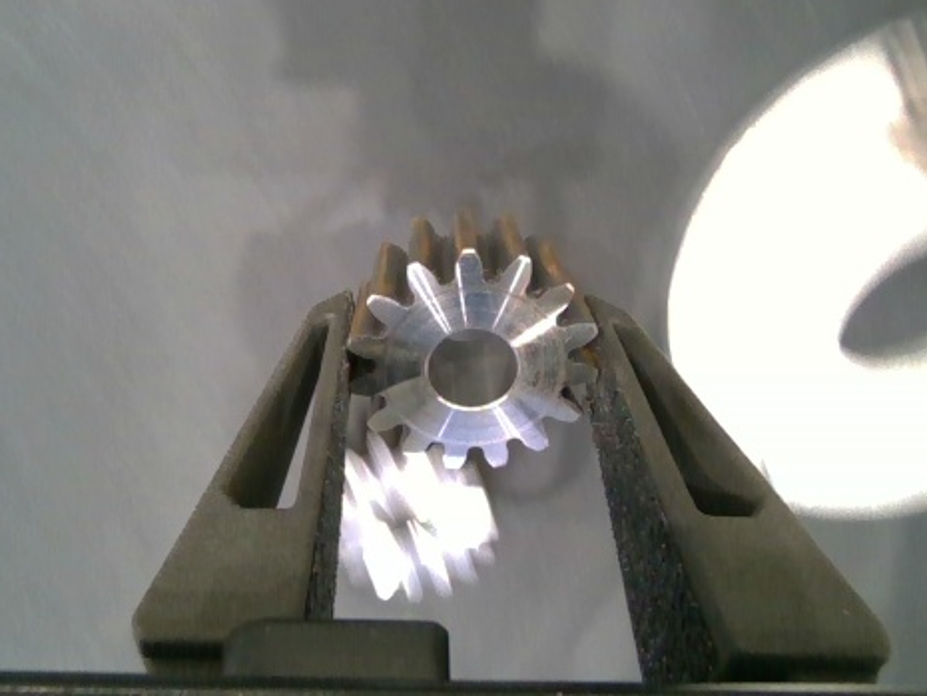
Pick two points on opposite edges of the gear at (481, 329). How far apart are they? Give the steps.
Real size ≈ 3.4 cm
Endpoints: (480, 261), (483, 453)
Apparent size = √((483 − 480)² + (453 − 261)²) = 192 px
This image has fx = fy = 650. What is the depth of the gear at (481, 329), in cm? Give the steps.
Distance from the camera = focal length × real size / apparent size = 650 × 3.4 / 192 = 11.5 cm
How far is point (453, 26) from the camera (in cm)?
15.4
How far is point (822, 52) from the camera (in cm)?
15.8
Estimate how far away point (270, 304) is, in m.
0.187
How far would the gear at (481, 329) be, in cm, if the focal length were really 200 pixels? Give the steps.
Distance from the camera = focal length × real size / apparent size = 200 × 3.4 / 192 = 3.5 cm
